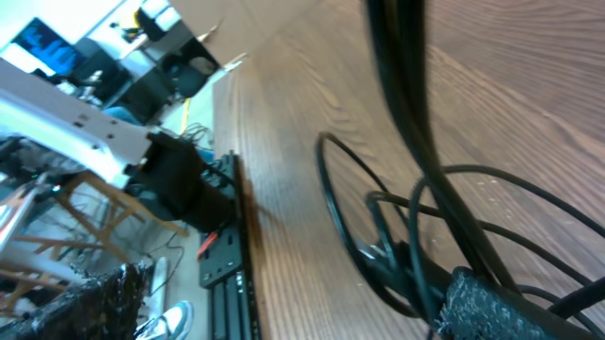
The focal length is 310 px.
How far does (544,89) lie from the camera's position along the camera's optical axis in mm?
318

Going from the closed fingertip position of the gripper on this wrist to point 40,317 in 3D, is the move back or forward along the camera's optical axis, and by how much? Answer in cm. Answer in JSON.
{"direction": "back", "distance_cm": 3.3}

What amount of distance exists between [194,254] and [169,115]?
229.8 centimetres

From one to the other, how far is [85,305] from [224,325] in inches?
12.15

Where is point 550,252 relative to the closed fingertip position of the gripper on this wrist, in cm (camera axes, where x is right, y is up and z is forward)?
(19.4, -3.0, 14.0)

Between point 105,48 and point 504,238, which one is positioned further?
point 105,48

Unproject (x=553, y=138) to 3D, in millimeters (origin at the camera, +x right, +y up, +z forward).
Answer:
(237, 28, 284)

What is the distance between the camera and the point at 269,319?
33.4cm

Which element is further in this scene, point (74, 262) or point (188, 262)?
point (74, 262)

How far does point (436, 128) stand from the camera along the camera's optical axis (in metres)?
0.365

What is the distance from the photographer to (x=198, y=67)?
348.3cm

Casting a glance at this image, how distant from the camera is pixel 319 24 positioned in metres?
0.734

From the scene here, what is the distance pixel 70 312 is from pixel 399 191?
1.048ft

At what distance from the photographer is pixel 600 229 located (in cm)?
22.7

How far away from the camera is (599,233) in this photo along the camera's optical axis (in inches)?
8.89

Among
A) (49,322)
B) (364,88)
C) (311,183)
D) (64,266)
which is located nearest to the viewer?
(49,322)

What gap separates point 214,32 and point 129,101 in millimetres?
3240

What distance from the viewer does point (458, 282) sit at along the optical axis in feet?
0.290

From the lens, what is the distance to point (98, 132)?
0.319 m

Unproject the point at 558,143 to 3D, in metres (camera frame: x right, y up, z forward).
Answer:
(0.238, 0.023, 0.279)

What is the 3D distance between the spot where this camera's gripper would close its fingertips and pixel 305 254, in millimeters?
272

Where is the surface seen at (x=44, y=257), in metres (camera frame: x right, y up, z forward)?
(-1.261, -0.440, 1.500)

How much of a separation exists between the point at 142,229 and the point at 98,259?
483 millimetres

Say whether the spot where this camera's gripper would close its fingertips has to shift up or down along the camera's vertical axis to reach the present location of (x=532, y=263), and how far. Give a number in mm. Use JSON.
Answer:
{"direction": "down", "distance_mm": 39}

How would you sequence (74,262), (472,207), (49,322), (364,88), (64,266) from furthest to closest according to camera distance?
(74,262) → (64,266) → (364,88) → (472,207) → (49,322)

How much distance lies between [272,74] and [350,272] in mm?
525

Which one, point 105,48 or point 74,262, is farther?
point 105,48
